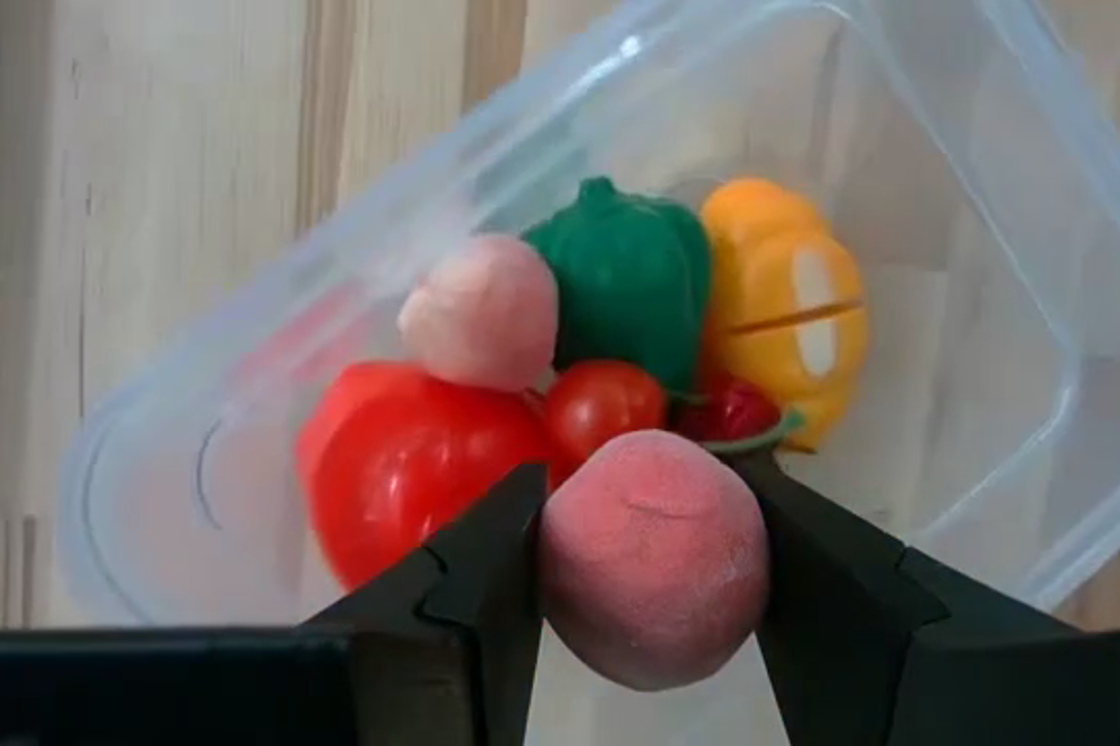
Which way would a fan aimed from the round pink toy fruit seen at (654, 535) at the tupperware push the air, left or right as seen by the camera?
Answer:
Right
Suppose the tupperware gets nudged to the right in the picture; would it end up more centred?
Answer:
No
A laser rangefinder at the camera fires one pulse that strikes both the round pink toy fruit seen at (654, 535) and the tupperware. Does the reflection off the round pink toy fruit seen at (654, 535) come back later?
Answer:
No
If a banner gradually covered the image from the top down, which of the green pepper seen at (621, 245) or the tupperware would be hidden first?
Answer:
The green pepper
